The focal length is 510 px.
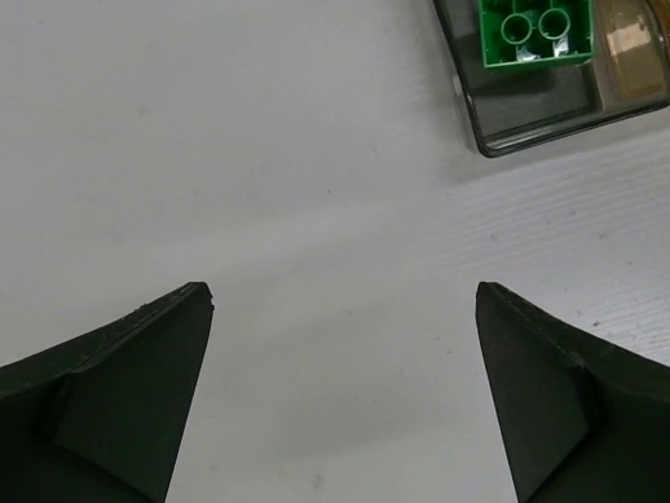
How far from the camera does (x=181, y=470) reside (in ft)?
1.055

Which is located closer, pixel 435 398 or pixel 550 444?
pixel 550 444

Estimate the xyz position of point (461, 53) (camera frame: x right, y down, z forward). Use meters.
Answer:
(0.066, -0.104, 0.259)

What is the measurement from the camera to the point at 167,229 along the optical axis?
0.300 metres

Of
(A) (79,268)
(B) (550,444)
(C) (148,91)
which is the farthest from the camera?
(A) (79,268)

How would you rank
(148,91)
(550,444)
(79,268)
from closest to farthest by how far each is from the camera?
(550,444)
(148,91)
(79,268)

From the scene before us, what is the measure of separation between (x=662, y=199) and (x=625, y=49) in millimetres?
80

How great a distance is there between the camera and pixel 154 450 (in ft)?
0.371

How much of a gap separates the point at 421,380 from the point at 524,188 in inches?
4.82

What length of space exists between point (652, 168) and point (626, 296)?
6.9 centimetres

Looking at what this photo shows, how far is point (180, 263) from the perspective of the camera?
0.302 metres

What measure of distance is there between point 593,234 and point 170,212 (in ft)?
0.777

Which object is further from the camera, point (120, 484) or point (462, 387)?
point (462, 387)

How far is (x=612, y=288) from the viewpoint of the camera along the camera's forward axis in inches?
10.49

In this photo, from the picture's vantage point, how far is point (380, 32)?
265mm

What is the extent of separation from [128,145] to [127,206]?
0.116ft

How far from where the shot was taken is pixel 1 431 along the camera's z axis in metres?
0.067

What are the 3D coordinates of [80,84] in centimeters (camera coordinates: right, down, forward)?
(-14.7, -9.7, 29.5)

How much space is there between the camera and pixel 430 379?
0.289m

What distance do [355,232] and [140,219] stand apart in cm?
12.7

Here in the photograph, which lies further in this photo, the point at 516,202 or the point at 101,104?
the point at 101,104

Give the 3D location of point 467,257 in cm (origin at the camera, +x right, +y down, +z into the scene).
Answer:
(7.3, 0.3, 27.6)

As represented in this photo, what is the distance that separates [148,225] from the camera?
301mm
